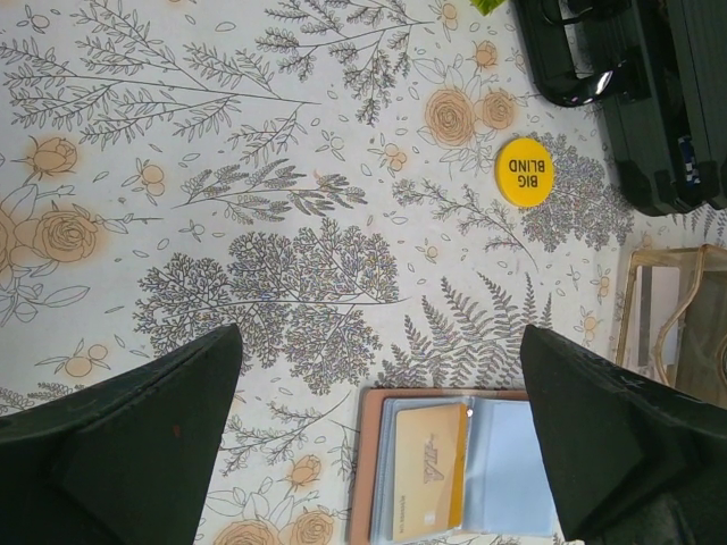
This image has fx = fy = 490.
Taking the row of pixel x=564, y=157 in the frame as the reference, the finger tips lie below it.
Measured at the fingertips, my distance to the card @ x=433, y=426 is 19.2 cm.
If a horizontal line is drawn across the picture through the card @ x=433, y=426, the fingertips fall above it.
